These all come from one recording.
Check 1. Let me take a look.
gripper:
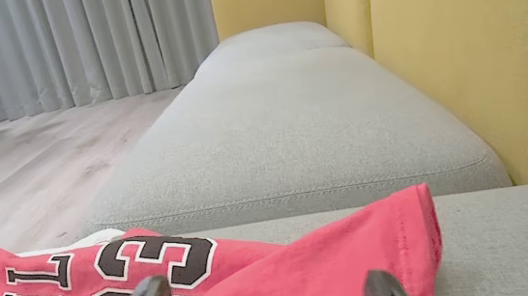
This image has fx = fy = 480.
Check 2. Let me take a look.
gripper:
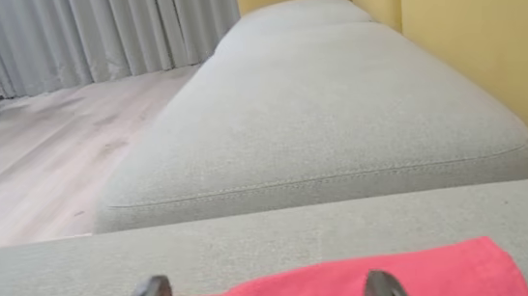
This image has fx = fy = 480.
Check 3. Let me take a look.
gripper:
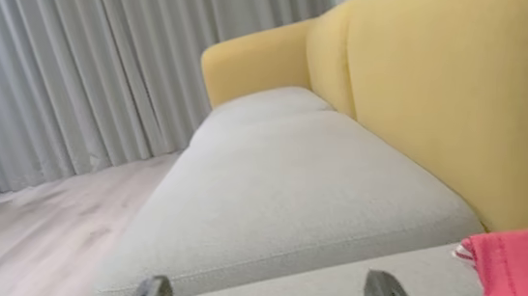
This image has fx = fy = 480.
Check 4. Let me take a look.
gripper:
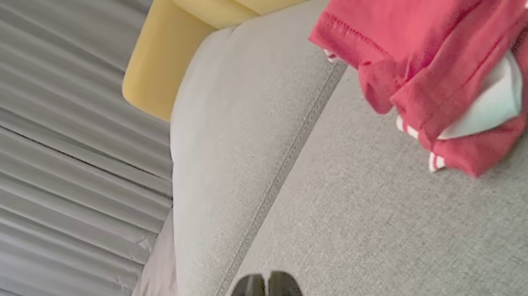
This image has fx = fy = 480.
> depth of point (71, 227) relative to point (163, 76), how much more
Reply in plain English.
I'd say 93.2 cm.
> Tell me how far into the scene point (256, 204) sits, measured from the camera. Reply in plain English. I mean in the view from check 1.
It's roughly 57.1 cm from the lens.
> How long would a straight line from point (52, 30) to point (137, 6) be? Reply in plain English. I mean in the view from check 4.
Approximately 62.1 cm.
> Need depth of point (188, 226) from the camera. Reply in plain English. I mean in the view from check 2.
The camera is 39.0 cm from point (188, 226).
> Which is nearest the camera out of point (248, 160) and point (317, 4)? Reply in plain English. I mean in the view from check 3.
Point (248, 160) is nearer.
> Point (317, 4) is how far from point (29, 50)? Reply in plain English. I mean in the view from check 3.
That's roughly 215.4 cm.
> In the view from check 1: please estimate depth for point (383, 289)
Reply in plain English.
I'd estimate 9.5 cm.
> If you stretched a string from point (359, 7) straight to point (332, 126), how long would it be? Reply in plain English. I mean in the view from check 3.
Estimated: 40.3 cm.
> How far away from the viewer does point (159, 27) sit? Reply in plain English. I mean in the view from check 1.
Depth: 371.4 cm.
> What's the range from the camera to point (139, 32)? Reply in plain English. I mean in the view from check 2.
It's roughly 374.5 cm from the lens.
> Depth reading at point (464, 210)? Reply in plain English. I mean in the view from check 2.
Estimated at 33.3 cm.
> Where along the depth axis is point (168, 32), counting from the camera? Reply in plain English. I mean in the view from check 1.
That's 372.5 cm.
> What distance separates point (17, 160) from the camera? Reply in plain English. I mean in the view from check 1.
It's about 250.5 cm away.
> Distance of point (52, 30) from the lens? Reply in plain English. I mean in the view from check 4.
I'd say 356.2 cm.
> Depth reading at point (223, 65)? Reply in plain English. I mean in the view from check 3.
I'd estimate 293.3 cm.
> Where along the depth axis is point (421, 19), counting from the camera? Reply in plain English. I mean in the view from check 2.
About 122.9 cm from the camera.
